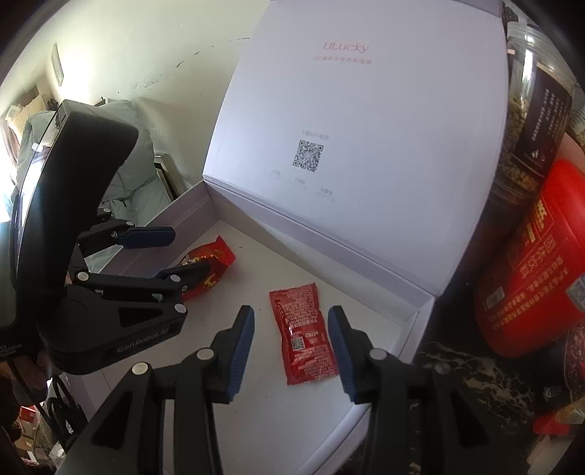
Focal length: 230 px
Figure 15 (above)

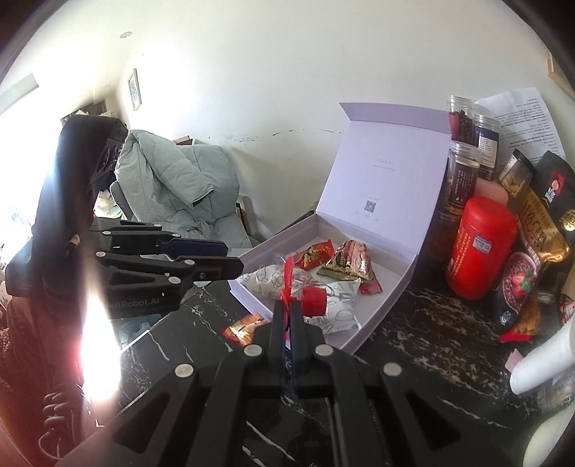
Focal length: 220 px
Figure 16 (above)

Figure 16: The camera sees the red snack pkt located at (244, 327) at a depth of three hundred two millimetres.
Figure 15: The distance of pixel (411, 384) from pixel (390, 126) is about one hundred twenty-nine millimetres.
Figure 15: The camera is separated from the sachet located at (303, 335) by one hundred fifty-six millimetres.
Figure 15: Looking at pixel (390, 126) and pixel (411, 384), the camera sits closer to pixel (411, 384).
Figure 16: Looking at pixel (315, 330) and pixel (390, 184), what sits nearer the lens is pixel (315, 330).
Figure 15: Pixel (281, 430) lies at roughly one hundred twenty millimetres from the camera.
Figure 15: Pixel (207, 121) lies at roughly four hundred twenty-eight millimetres from the camera.
